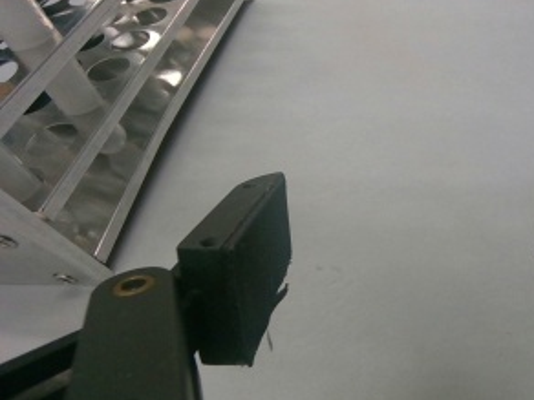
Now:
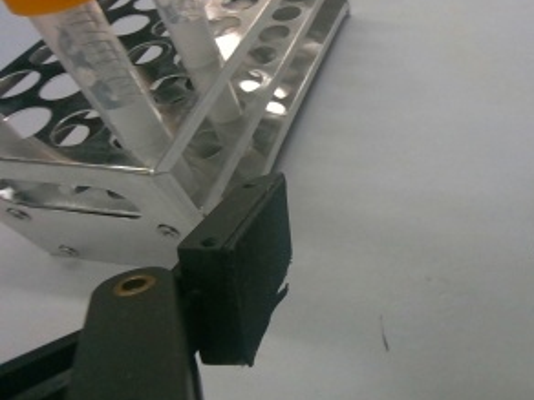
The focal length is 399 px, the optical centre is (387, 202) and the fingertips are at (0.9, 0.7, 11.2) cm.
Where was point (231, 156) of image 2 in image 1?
[83, 150]
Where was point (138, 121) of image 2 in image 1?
out of view
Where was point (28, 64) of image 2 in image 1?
out of view
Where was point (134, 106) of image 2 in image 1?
out of view
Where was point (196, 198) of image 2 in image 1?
[32, 200]
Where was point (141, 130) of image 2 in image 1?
out of view
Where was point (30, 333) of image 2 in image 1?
out of view
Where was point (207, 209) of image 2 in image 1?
[50, 211]
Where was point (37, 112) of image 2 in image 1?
out of view
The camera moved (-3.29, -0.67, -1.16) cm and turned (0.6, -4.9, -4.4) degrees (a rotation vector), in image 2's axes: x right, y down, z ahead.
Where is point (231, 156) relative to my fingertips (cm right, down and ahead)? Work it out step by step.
In image 1: (83, 150)
Lens distortion: small
Corrected for the turn = (83, 150) rotated by (-0.6, 4.9, 4.4) degrees = (138, 137)
Shift in x = 138 - 231 = -93 px
Pixels from centre = 138 - 387 = -249 px
Depth = (focal length * move right - pixels from centre * move ahead) / shift = (399 * (-3.29) - (-249) * (-1.16)) / (-93) = (-1312.71 - 288.84) / (-93) = -1601.55 / (-93) = 17.2 cm
Right of the camera = (x - centre x) * depth / focal length = (231 - 387) * 17.2 / 399 = -6.7 cm
Down from the camera = (y - centre y) * depth / focal length = (156 - 202) * 17.2 / 399 = -2.0 cm
From the fingertips = (right, down, depth) - fingertips = (-6.7, -2.0, 17.2) - (0.9, 0.7, 11.2) = (-7.6, -2.7, 6.0) cm
Between the fingers? no
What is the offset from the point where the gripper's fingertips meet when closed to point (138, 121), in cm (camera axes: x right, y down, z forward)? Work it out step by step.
In image 1: out of view, so can't triangulate
Estimated depth ≈ 13.1 cm
Right of the camera = (x - centre x) * depth / focal length = (138 - 387) * 13.1 / 399 = -8.2 cm
Down from the camera = (y - centre y) * depth / focal length = (121 - 202) * 13.1 / 399 = -2.7 cm
From the fingertips = (right, down, depth) - fingertips = (-8.2, -2.7, 13.1) - (0.9, 0.7, 11.2) = (-9.1, -3.4, 1.9) cm
Between the fingers? no
